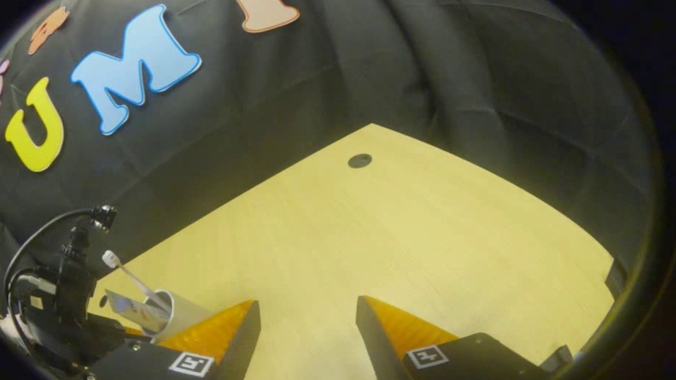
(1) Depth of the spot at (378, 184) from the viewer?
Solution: 42.9 centimetres
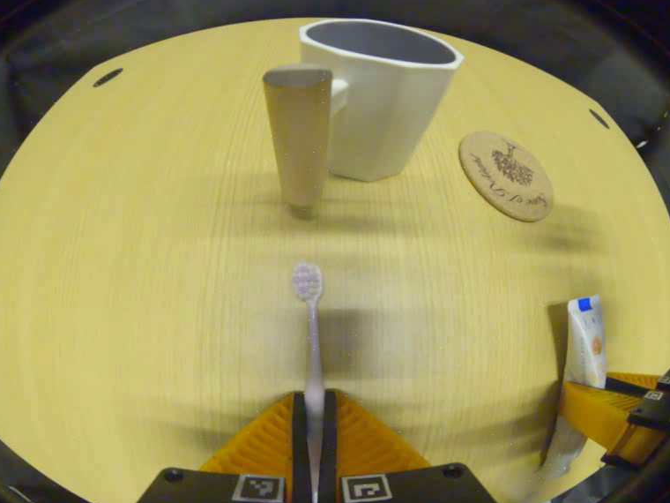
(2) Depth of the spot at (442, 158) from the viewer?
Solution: 19.7 centimetres
